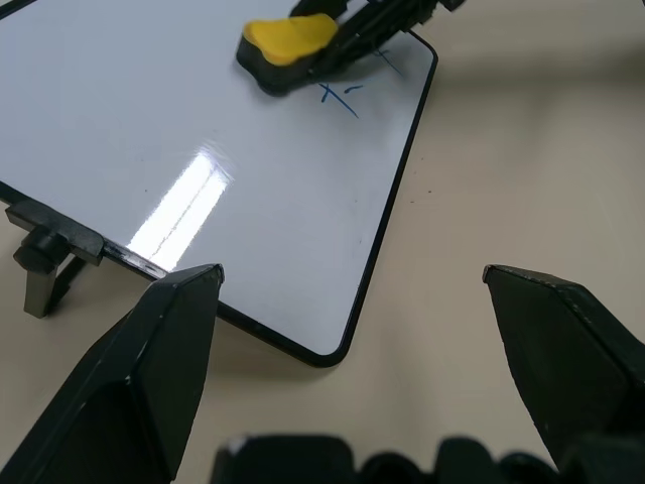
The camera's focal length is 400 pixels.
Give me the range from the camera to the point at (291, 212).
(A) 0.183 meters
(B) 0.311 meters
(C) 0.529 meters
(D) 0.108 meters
(A)

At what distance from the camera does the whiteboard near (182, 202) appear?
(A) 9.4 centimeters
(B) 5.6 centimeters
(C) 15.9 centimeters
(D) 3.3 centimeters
(C)

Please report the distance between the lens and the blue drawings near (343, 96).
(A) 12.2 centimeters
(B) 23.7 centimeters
(B)

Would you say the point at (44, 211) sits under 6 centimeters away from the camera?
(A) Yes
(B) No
(B)

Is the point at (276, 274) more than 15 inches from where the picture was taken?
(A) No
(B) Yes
(A)

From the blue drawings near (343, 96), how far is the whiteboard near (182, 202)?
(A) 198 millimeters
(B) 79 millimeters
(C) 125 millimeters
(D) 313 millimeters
(C)

